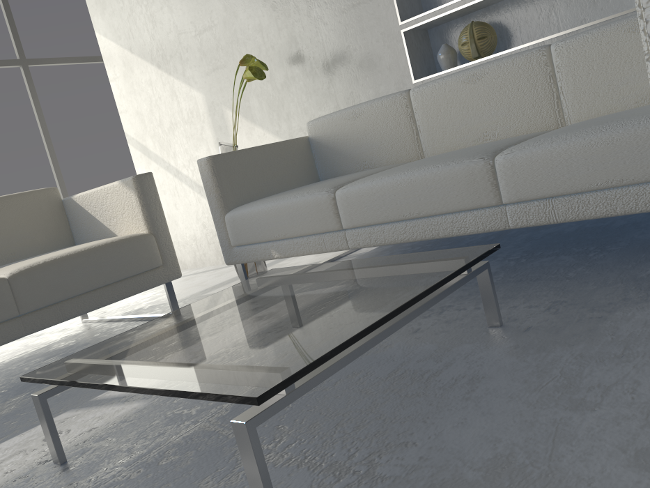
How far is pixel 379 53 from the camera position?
2751 mm

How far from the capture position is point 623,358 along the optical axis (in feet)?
3.55

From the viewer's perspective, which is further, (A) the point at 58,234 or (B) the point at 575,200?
(A) the point at 58,234

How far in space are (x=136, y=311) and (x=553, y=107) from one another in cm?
201

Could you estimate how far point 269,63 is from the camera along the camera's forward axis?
316 cm

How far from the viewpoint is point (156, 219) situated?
2.44 m

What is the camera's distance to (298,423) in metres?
1.16

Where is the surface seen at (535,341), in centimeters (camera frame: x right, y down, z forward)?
(43, 20, 127)

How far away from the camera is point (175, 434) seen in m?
1.26

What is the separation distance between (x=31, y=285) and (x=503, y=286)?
4.92 feet

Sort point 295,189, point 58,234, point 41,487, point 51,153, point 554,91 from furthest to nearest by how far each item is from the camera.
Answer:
1. point 51,153
2. point 58,234
3. point 295,189
4. point 554,91
5. point 41,487

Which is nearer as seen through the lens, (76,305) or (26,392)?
(26,392)

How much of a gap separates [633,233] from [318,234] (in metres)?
1.01

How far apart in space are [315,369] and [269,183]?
5.68 ft

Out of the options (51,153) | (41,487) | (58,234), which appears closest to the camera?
(41,487)

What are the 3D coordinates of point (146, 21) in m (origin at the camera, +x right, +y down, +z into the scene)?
(-1.06, -1.32, 3.67)

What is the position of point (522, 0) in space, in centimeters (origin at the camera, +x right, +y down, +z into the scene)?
(80, -99, 252)

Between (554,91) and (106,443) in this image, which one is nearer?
(106,443)

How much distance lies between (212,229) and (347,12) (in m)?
1.59

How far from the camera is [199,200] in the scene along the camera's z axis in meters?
3.80

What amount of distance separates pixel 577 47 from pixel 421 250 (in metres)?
0.97

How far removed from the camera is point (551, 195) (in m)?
1.59

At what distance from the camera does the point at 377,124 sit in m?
2.57
